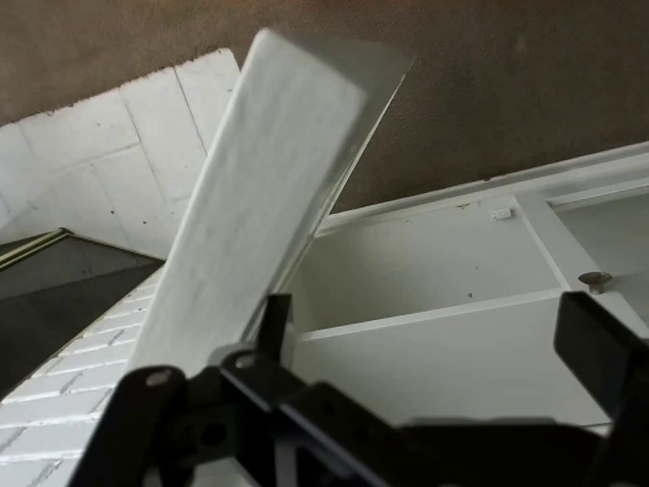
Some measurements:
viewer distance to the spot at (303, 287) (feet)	4.4
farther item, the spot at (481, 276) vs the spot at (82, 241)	spot at (82, 241)
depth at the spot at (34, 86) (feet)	4.5
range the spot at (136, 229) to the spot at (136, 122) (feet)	1.0
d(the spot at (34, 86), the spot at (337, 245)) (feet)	3.1
